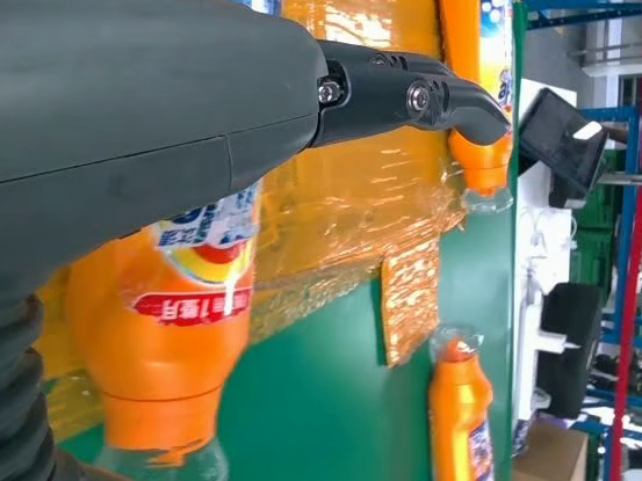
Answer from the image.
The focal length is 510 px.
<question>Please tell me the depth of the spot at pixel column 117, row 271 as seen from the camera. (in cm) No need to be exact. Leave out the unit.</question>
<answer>21</answer>
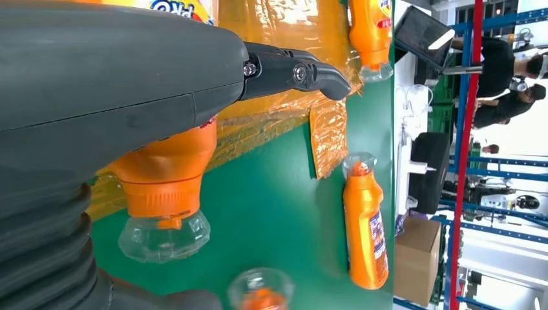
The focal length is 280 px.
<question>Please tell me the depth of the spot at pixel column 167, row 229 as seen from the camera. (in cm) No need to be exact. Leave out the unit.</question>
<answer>19</answer>
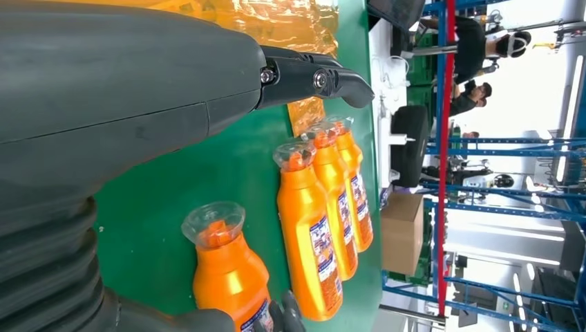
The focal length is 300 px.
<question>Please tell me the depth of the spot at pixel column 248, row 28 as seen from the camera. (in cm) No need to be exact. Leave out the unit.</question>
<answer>38</answer>
